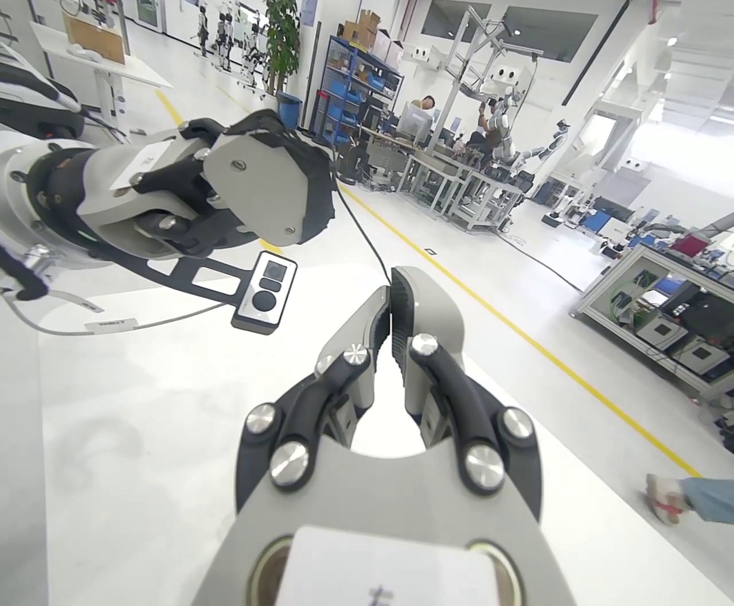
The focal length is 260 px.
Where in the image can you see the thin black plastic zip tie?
(368, 240)

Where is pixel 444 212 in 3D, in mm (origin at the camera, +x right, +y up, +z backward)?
(936, 1193, -4293)

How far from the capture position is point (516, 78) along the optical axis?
3.710 meters

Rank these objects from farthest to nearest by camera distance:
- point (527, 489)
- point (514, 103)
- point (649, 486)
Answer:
point (514, 103) → point (649, 486) → point (527, 489)

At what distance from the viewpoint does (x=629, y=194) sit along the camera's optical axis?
5298mm

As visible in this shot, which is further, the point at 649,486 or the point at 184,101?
the point at 184,101

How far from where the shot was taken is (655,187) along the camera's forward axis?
16.492ft

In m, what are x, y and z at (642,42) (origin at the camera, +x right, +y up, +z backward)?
(4.590, 4.358, -4.575)

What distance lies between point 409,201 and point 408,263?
2.124 metres

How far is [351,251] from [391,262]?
37.8 cm

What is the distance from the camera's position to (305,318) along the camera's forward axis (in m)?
0.512

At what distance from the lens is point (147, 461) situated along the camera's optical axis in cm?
26.8

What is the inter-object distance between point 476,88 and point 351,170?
95.89 inches

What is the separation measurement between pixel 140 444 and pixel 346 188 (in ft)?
12.047

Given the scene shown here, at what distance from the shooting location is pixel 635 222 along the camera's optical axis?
16.860ft

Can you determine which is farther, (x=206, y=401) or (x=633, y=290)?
(x=633, y=290)

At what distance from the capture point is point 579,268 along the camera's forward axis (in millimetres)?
4390

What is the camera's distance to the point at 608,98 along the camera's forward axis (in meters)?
5.146
